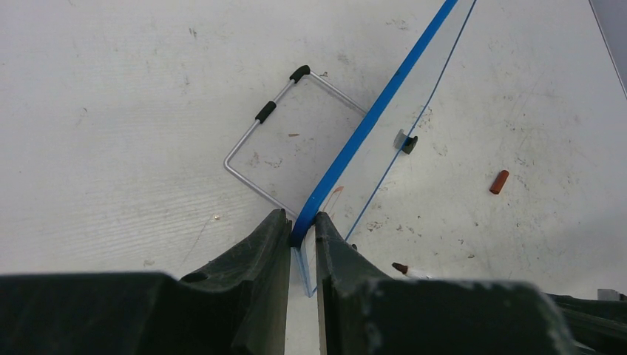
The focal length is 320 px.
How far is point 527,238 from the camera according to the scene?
456mm

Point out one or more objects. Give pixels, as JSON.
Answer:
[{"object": "wire stand", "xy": [259, 122]}]

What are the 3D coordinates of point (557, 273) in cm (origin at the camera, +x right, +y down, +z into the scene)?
(36.0, 13.4, 46.2)

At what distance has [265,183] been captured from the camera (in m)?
0.340

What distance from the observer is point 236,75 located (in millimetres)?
353

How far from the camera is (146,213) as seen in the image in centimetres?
29.4

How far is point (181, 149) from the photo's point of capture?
0.317 m

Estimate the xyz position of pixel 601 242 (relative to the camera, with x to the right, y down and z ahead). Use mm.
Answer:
(468, 98, 511)

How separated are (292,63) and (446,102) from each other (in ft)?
0.759

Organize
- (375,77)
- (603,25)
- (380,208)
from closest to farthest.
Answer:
1. (380,208)
2. (375,77)
3. (603,25)

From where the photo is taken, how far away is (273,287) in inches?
3.61

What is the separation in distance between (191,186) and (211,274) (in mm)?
256

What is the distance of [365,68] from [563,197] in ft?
1.254

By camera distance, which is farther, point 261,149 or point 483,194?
point 483,194

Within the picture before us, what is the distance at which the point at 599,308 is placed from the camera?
0.143 metres

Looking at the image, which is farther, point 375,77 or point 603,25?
point 603,25

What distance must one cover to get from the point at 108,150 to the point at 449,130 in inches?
16.26

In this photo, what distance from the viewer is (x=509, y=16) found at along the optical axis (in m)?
0.553
